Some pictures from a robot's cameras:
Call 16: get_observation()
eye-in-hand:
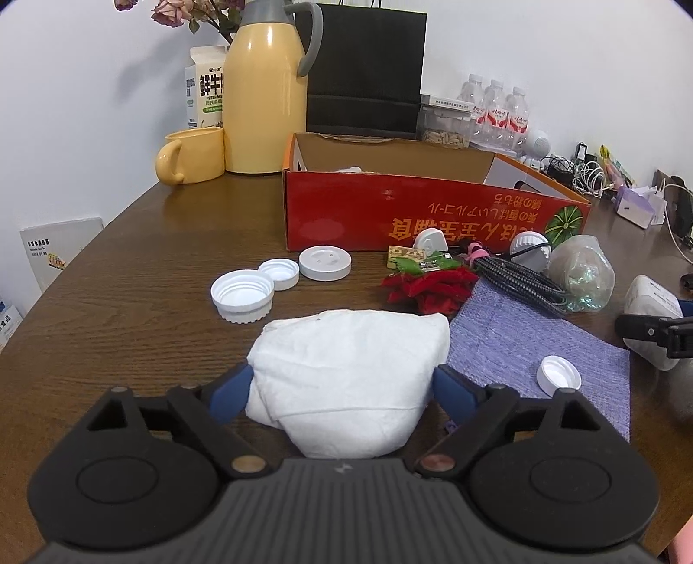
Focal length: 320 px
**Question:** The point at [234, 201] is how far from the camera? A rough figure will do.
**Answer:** 373 mm

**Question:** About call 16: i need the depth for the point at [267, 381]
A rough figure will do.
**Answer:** 137 mm

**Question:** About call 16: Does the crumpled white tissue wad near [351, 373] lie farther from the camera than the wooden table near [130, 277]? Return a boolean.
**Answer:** False

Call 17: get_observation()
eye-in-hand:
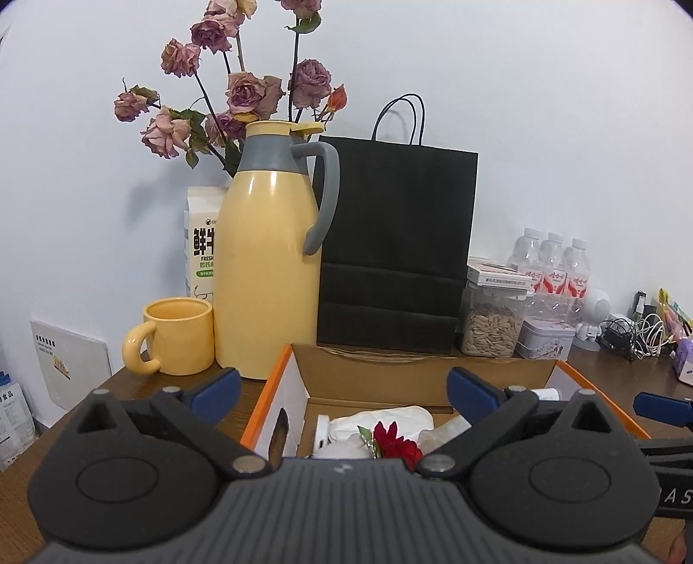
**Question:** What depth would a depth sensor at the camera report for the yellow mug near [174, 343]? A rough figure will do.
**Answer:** 351 mm

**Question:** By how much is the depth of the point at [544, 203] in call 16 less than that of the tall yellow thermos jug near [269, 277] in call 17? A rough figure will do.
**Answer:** 90 mm

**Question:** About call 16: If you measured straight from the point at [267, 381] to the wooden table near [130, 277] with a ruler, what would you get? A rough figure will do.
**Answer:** 183 mm

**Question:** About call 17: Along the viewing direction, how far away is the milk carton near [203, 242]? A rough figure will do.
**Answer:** 436 mm

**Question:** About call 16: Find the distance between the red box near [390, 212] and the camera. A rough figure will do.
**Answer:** 260 mm

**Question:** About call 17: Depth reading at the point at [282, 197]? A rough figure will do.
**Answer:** 350 mm

